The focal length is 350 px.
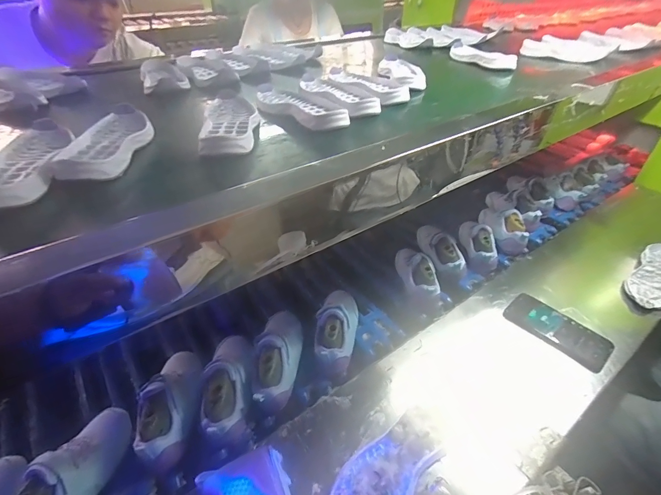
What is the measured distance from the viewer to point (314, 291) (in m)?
0.77

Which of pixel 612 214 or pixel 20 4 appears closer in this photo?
pixel 20 4

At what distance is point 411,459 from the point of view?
446 mm

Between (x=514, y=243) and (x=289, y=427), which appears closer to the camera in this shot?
(x=289, y=427)

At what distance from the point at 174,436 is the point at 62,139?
41.1 centimetres

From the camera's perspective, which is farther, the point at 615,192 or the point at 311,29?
the point at 311,29

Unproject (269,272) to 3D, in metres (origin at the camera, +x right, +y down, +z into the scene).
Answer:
(-0.131, 0.054, 0.752)

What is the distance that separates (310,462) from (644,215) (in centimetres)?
112.0

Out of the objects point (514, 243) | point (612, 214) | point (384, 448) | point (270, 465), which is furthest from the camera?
point (612, 214)

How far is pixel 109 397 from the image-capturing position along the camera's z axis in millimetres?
571

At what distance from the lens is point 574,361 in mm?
566

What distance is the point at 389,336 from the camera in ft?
2.17

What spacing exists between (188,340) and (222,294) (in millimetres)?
108

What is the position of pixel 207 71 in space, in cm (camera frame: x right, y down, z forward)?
(-23.8, -34.2, 68.1)

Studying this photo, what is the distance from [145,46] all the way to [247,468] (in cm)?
116.2

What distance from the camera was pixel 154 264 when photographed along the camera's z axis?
1.438 feet

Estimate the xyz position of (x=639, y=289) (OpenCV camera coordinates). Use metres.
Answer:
(0.586, 0.080, 0.664)

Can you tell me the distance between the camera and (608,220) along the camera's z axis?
3.560 ft

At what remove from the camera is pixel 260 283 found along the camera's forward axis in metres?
0.74

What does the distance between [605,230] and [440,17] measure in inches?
38.56

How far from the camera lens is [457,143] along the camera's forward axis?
1194 millimetres

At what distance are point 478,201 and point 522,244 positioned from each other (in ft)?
0.78

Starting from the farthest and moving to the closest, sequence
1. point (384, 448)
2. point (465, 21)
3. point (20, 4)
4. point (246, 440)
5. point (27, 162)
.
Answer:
point (465, 21) → point (20, 4) → point (246, 440) → point (384, 448) → point (27, 162)
